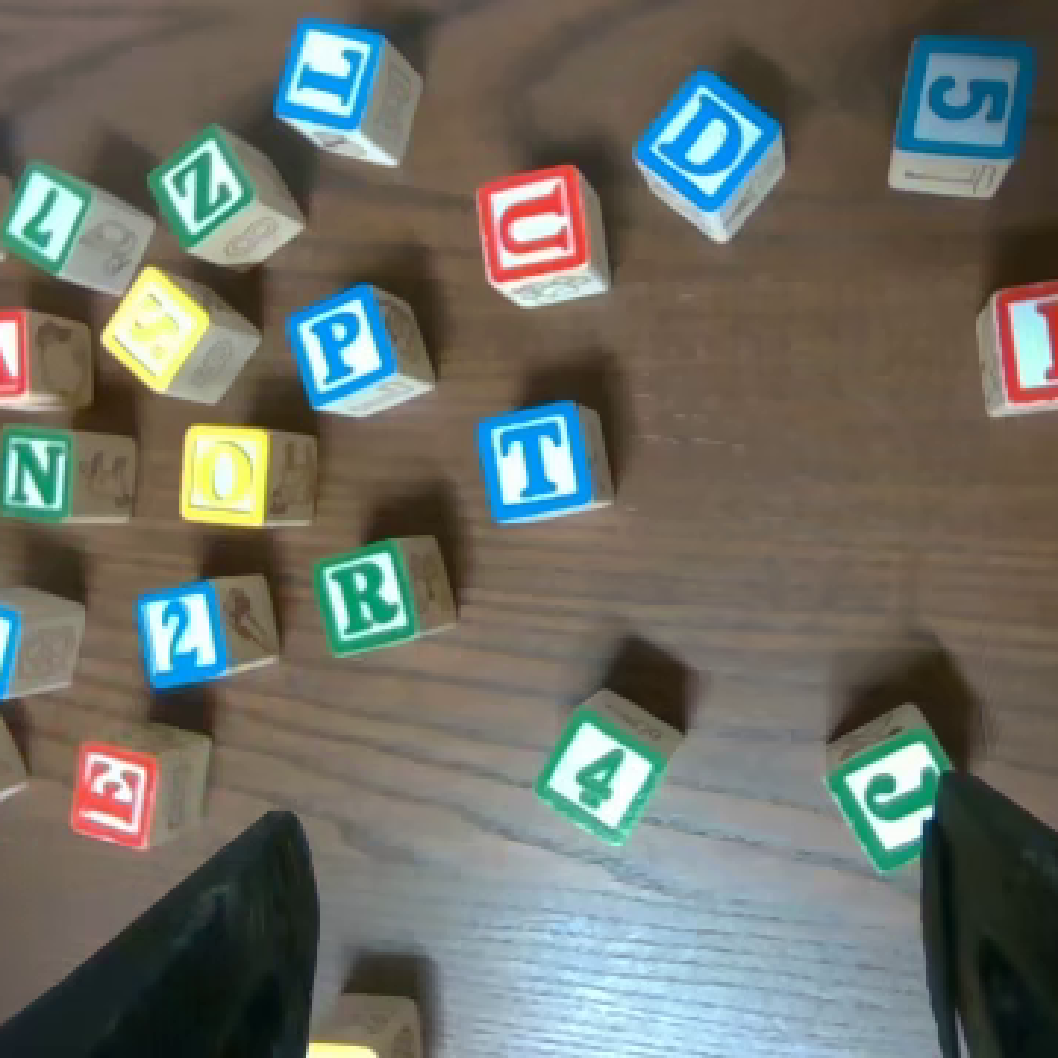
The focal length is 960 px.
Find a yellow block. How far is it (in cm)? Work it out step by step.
Location: (163, 321)
Edge pixels: (130, 366), (182, 288)
Apparent size = sqrt((182 - 130)^2 + (366 - 288)^2) = 94 px
Real size: about 3.0 cm
Distance from the camera = focal length * real size / apparent size = 960 * 3.0 / 94 = 30.6 cm
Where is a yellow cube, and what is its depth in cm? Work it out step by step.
Location: (245, 486)
Edge pixels: (184, 472), (316, 482)
Apparent size = sqrt((316 - 184)^2 + (482 - 472)^2) = 132 px
Real size: about 4.0 cm
Distance from the camera = focal length * real size / apparent size = 960 * 4.0 / 132 = 29.1 cm
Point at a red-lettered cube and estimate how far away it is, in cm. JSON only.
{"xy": [1050, 327], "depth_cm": 23.8}
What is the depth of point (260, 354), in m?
0.324
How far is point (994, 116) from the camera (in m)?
0.240
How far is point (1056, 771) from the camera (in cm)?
26.6
